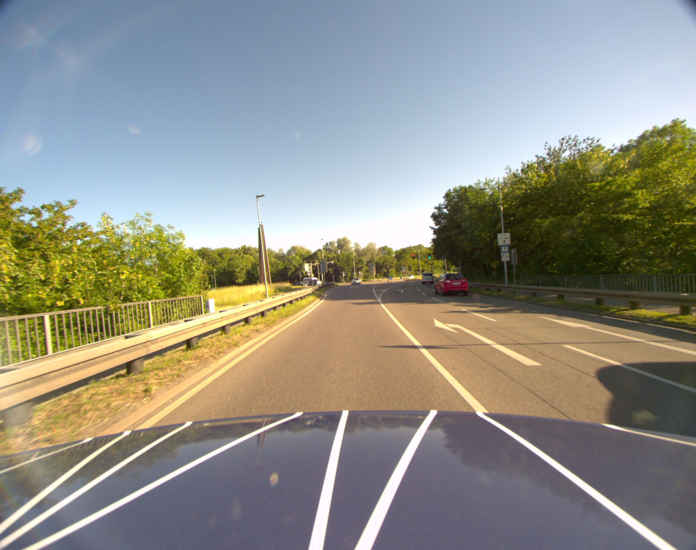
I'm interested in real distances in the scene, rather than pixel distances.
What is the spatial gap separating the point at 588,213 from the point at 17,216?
2710cm

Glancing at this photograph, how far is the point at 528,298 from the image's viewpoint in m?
15.4

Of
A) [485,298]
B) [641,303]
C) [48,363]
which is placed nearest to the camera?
[48,363]

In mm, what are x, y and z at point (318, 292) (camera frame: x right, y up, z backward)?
(-2777, -1663, -24537)

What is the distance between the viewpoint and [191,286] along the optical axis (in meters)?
9.40

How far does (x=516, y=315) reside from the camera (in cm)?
1021

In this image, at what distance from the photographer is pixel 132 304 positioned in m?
7.79

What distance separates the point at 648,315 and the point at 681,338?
3.15m

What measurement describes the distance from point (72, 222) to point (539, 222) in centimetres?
2382

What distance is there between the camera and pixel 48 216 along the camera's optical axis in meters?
9.96

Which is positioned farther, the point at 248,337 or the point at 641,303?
the point at 641,303

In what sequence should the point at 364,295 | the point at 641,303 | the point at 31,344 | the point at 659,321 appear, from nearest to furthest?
the point at 31,344
the point at 659,321
the point at 641,303
the point at 364,295

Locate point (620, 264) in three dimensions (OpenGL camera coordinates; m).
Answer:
(15.33, 0.59, -14.79)

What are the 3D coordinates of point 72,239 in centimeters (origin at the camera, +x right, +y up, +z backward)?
(-1057, 137, -997)

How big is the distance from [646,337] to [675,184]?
51.4 feet

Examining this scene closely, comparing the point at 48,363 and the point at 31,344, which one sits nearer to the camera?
the point at 48,363

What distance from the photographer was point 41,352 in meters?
5.04

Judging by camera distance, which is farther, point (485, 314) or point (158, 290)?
point (485, 314)

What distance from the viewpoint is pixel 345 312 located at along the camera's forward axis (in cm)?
1223

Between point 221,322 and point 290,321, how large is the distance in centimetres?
390

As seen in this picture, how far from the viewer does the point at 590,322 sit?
8.24 metres

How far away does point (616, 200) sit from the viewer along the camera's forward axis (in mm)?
15373

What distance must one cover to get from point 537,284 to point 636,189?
721 cm
